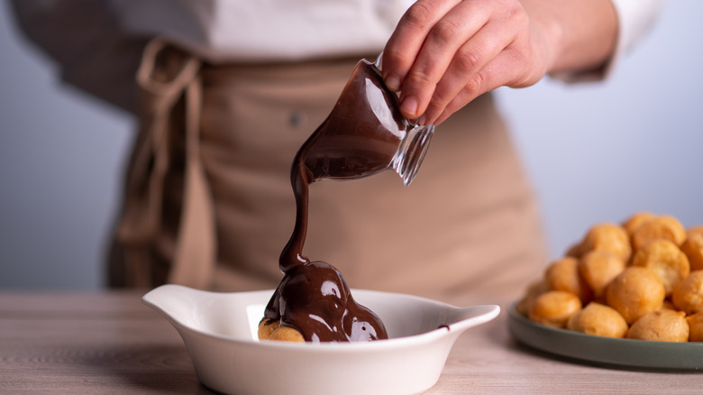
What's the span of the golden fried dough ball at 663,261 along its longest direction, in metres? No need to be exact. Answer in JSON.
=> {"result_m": 0.04}
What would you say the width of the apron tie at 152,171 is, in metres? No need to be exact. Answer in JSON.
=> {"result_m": 0.07}
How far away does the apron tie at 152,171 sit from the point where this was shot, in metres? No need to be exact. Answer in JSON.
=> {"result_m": 1.07}
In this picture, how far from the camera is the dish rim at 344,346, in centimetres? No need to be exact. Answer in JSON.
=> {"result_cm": 62}
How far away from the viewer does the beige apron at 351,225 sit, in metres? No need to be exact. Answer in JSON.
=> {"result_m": 1.06}
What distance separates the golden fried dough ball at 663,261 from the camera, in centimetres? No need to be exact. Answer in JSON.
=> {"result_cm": 76}
